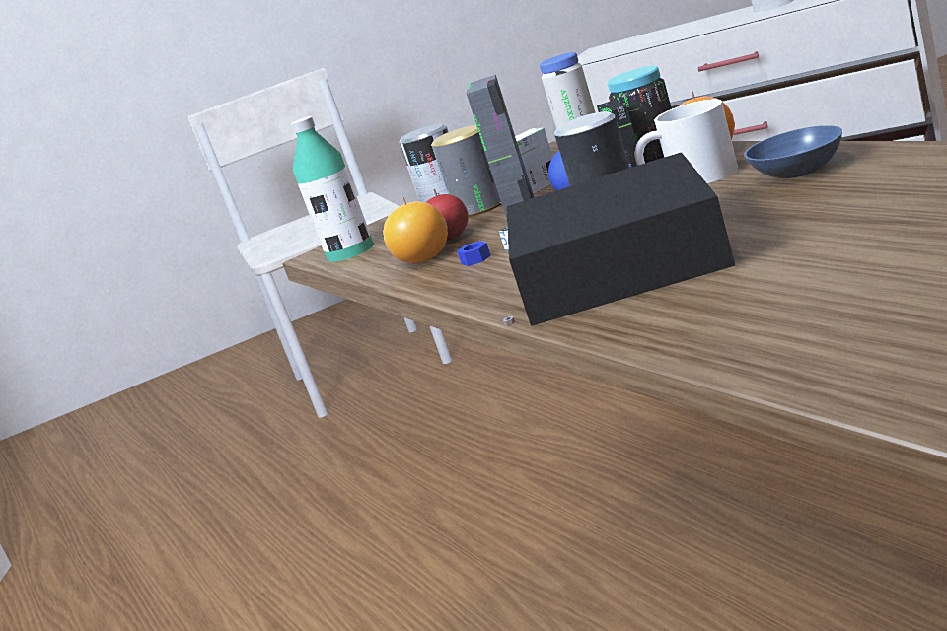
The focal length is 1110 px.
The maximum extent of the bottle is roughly 20 cm.
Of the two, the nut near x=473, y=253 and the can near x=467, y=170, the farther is the can.
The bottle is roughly 7 cm across.
